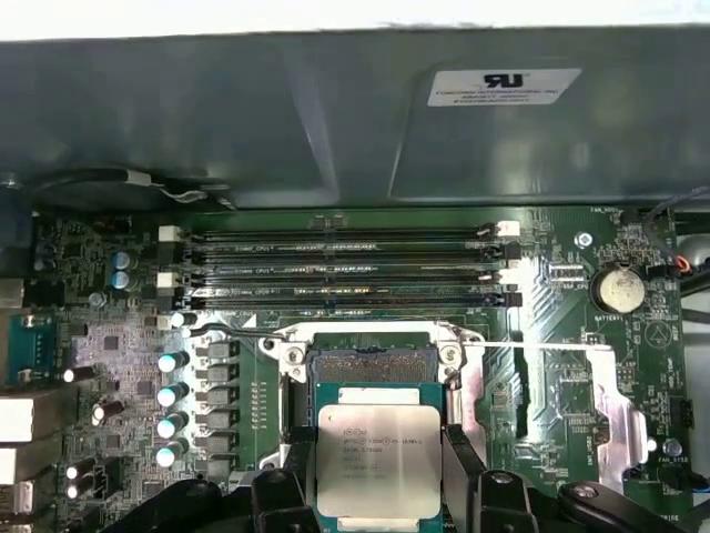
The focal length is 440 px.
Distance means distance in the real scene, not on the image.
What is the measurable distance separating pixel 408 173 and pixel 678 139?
83mm

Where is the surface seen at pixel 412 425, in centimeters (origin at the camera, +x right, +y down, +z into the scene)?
(2.1, 5.3, 15.2)

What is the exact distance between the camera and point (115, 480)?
7.78 inches

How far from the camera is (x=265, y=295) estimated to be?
0.204 metres

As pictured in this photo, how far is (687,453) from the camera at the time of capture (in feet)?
0.645

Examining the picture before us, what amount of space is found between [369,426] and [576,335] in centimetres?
11.1

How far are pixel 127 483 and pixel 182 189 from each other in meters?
0.136

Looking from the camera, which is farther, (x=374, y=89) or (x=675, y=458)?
(x=675, y=458)

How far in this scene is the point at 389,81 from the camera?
3.70 inches

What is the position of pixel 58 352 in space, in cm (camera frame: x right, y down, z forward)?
(-13.8, 3.8, 20.5)

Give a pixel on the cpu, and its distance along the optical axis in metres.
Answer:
(377, 454), 0.151 metres

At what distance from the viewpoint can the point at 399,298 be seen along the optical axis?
7.95 inches

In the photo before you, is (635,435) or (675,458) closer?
(635,435)

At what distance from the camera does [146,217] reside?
0.209 m

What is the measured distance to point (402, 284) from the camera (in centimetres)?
20.2

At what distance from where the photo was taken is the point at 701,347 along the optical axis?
21.3 cm

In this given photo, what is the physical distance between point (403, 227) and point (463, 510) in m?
0.120

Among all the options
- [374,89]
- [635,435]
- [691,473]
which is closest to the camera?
[374,89]
